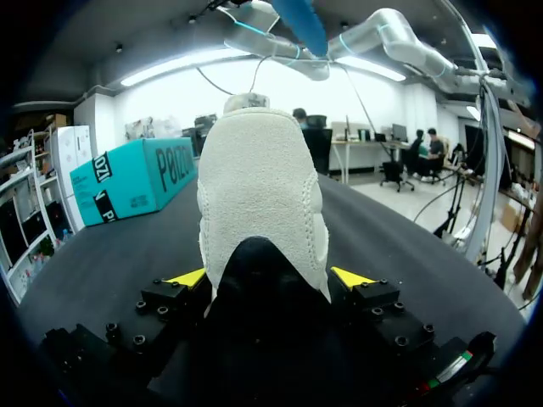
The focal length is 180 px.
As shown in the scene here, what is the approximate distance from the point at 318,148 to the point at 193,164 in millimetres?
1724

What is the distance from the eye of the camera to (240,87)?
2610 mm

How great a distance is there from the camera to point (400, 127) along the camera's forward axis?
322.1 centimetres

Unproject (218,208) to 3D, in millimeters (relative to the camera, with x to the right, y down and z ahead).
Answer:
(-24, 0, 77)

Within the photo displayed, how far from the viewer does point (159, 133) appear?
237.3cm

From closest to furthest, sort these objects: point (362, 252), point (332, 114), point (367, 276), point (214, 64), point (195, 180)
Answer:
point (367, 276) < point (362, 252) < point (195, 180) < point (214, 64) < point (332, 114)

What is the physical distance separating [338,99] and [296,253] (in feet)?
12.586

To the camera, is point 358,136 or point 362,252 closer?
point 362,252

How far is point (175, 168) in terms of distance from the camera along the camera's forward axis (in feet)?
1.445

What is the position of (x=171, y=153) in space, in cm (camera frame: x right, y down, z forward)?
(-27.2, -15.0, 41.7)

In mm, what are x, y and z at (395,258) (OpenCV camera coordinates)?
(121, 49, 140)

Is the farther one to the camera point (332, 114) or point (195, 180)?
point (332, 114)

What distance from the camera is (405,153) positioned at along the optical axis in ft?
7.628

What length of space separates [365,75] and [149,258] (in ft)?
15.135

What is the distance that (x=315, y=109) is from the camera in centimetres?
296.0

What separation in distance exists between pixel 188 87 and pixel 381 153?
4195 mm

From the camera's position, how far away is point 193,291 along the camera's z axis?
76 mm

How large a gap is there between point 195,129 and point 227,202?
2.893 meters

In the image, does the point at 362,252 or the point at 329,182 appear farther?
the point at 329,182

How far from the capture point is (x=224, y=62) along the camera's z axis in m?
2.370

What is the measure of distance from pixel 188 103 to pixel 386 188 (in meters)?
3.761

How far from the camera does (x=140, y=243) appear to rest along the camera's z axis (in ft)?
0.676

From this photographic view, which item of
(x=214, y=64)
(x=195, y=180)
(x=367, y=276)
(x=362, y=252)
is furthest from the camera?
(x=214, y=64)
